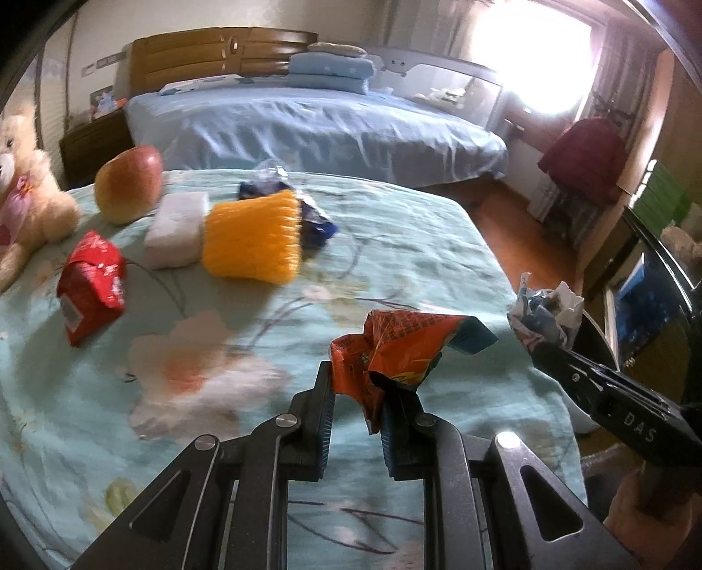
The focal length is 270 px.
Taking depth into account, what's the distance between the point at (500,354) and the orange wrapper at pixel (396,350) (cm)? Round it. Tell me briefly.
The 3D distance between the point at (500,354) and the orange wrapper at pixel (396,350) comes to 14cm.
how far away is the point at (247,488) from the point at (216,184)
[cm] Round it. Tell me briefly.
The Euclidean distance from the point at (216,184) to the point at (247,488) measures 33cm.
distance the point at (184,233) and the point at (163,429)
[cm] Round it. Tell me briefly.
The actual distance between the point at (184,233) and the point at (163,429) is close to 15cm.
